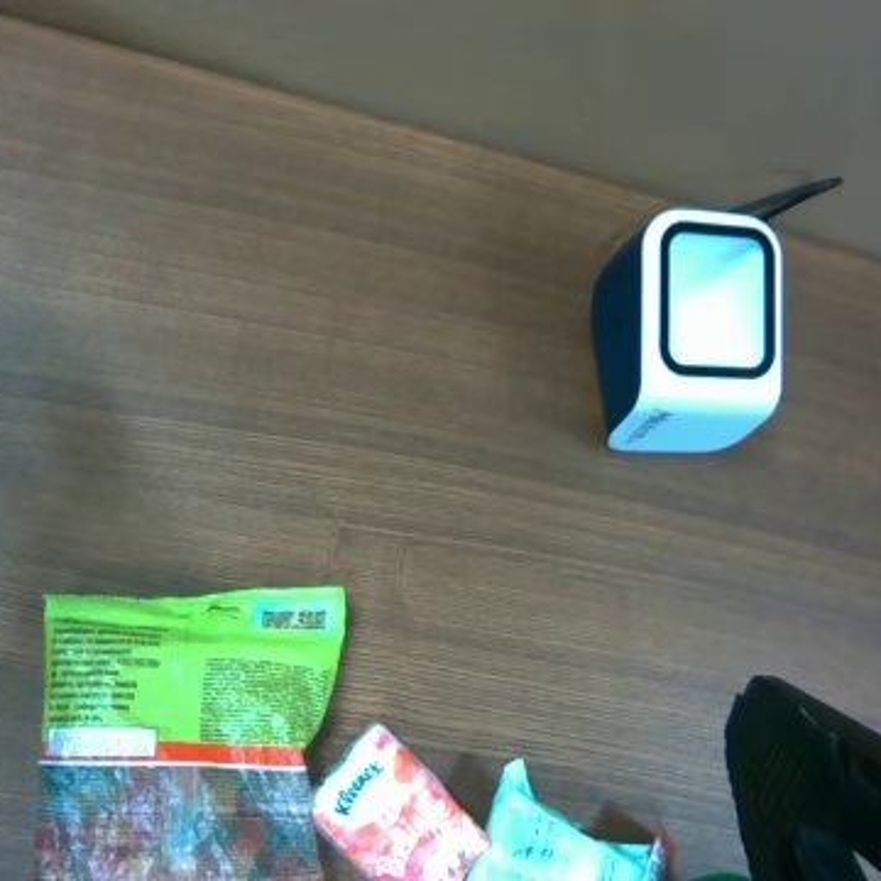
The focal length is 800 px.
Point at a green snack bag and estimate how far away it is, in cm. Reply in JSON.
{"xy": [192, 681], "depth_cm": 36.3}
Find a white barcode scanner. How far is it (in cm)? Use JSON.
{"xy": [686, 302], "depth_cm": 43.1}
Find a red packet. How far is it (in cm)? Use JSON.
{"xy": [392, 818], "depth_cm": 35.5}
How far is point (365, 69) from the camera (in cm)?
50.3
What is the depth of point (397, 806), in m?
0.358
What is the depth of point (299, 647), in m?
0.382
